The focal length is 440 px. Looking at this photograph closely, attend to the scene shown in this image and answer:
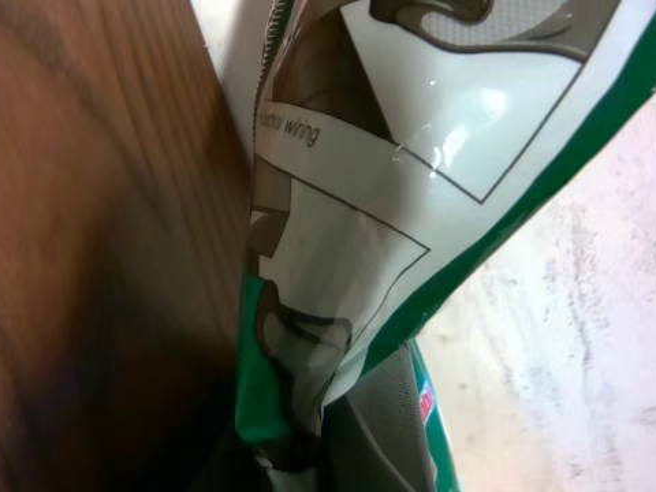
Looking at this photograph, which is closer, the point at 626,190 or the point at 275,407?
the point at 275,407

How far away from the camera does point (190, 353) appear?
19.7 cm

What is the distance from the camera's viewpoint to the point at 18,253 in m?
0.14

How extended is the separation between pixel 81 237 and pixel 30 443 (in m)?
0.07

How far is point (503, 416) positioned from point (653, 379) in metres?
0.07

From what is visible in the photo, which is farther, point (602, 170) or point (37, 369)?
point (602, 170)

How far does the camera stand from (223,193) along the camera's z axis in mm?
222

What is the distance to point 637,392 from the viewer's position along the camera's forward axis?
19.6 cm

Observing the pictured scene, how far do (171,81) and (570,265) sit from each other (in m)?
0.19

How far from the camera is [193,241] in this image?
0.20 m

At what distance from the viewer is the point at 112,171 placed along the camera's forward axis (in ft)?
0.56

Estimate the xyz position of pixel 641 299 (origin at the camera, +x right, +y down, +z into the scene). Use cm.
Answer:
(11.8, 2.0, 17.9)

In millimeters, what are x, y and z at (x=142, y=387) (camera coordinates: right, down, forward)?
(-76, 58, 175)

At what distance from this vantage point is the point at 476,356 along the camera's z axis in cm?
22.4

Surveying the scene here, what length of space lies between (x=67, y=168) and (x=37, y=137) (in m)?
0.01

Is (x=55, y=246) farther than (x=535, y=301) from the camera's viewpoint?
No

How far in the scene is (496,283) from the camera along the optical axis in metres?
0.20
